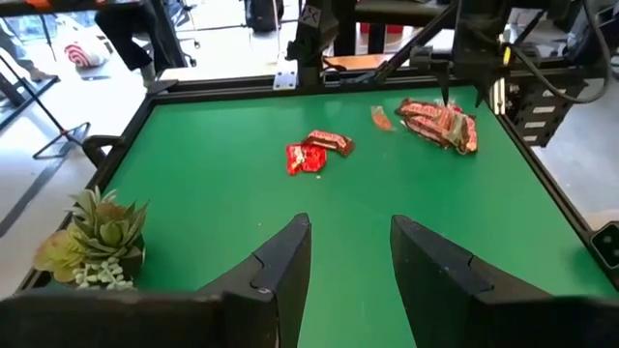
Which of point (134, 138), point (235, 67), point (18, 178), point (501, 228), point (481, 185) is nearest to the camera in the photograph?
point (501, 228)

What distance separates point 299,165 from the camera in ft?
1.746

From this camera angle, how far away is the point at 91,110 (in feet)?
7.455

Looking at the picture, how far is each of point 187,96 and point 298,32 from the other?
28.8 cm

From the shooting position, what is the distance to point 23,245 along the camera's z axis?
4.914 ft

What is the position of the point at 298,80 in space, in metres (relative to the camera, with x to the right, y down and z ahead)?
(-0.031, -0.213, 0.693)

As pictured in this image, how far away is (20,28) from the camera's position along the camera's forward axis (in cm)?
276.9

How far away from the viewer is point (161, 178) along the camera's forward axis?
0.540 metres

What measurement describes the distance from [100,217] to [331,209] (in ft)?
0.970

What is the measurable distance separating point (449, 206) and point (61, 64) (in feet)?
11.714

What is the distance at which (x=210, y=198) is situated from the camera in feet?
1.643

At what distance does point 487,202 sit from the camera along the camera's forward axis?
461mm

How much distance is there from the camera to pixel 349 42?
0.980 meters

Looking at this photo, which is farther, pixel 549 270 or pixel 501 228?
pixel 501 228

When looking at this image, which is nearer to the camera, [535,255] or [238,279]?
[238,279]

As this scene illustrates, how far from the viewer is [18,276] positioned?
54.44 inches

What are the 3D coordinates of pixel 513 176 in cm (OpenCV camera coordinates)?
(31.8, -0.1, 49.1)

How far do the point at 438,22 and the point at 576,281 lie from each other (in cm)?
48.0

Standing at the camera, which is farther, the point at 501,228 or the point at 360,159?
the point at 360,159

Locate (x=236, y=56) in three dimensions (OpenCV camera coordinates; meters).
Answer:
(-0.633, -1.005, 2.605)

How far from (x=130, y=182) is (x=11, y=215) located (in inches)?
66.42

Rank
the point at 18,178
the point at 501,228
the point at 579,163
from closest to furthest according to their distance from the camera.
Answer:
the point at 501,228
the point at 579,163
the point at 18,178

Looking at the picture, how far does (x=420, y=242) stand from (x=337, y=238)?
1.184 ft
